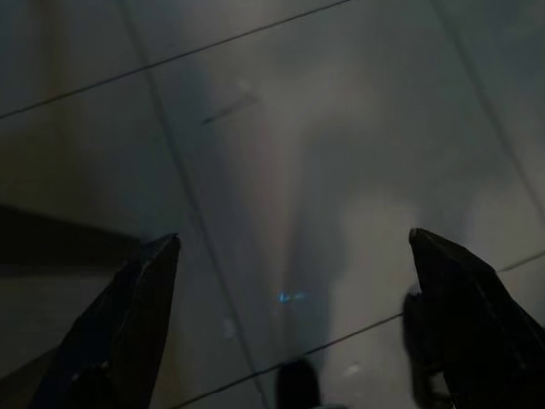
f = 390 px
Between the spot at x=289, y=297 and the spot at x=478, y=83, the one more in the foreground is the spot at x=289, y=297.
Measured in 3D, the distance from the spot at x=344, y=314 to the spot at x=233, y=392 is 8.9 in.
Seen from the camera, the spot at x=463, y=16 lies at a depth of 32.1 in.
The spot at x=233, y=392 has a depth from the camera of 25.4 in.
